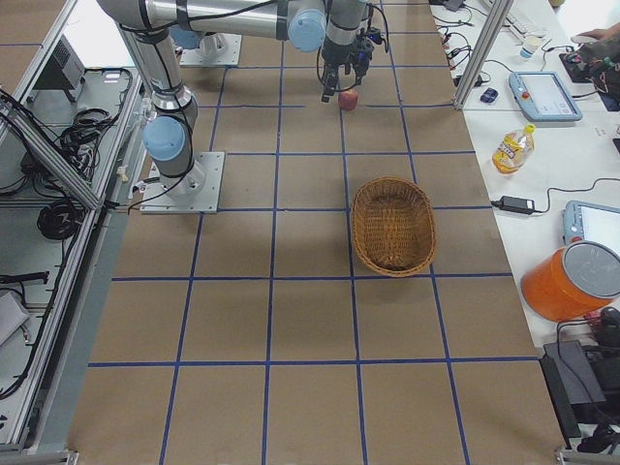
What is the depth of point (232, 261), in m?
1.090
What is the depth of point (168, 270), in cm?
107.8
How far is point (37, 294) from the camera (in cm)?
172.1
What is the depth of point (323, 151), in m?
1.304
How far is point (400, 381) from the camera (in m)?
0.920
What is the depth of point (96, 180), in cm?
204.8
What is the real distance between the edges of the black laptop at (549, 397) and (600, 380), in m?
0.136
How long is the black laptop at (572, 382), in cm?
19.8
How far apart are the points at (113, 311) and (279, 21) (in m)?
0.871
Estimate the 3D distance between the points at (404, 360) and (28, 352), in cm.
164.2
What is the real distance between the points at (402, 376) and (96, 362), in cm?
80.6
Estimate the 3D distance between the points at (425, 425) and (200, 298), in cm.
67.9
